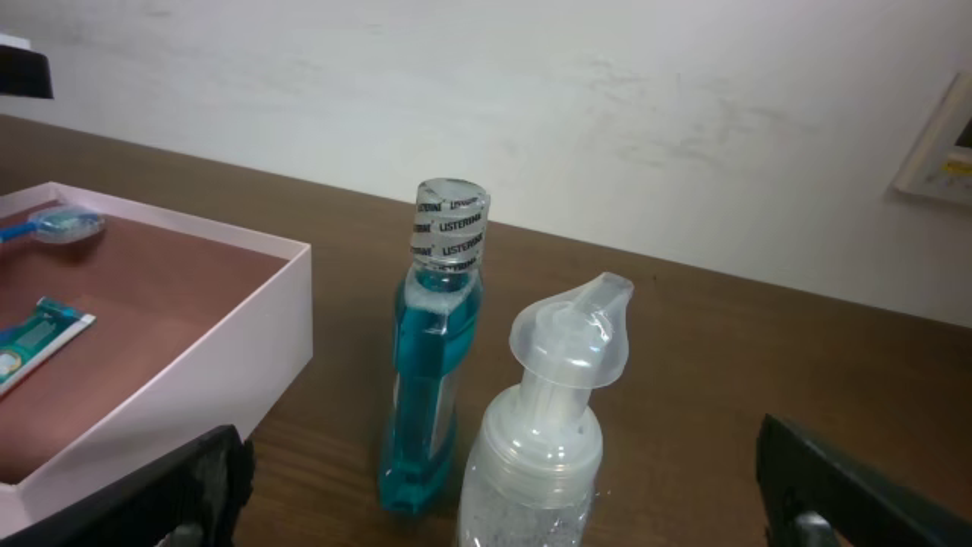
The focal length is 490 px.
> Counting pixel columns from the left edge, does the box located at (187, 359) come after the middle column?
No.
> Would you be wrong to say the box located at (187, 359) is in neither the centre nor the left of the picture?
Yes.
